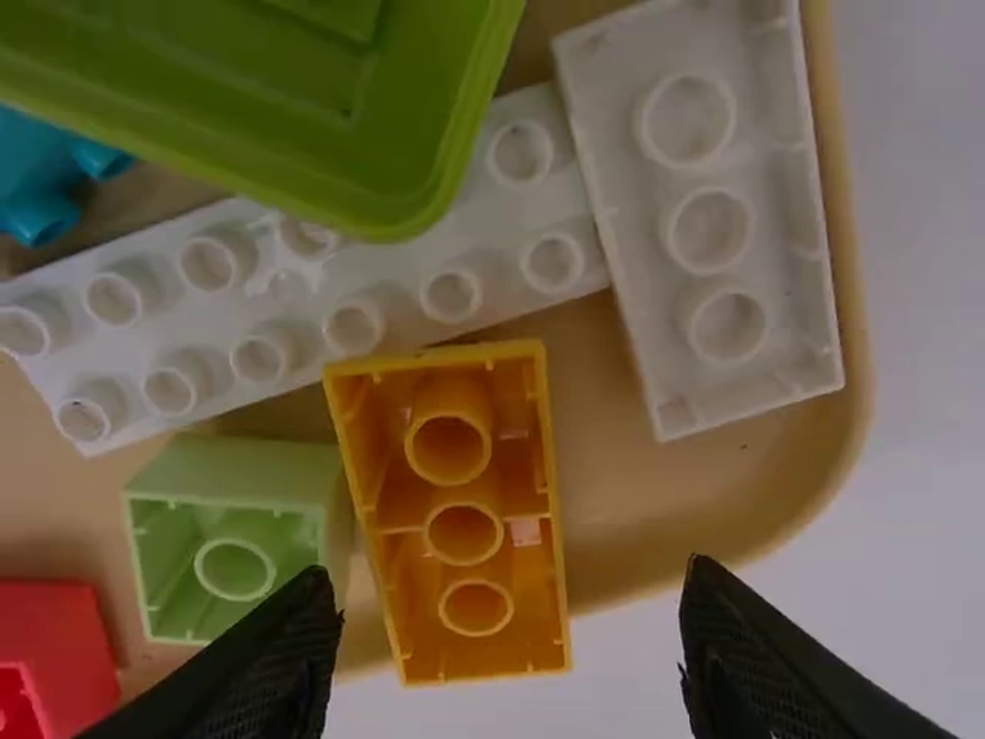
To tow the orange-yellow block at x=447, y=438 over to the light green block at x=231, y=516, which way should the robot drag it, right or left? Left.
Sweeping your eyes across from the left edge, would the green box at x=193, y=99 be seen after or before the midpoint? Before.
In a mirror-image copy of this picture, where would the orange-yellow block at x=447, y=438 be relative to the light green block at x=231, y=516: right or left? Left.
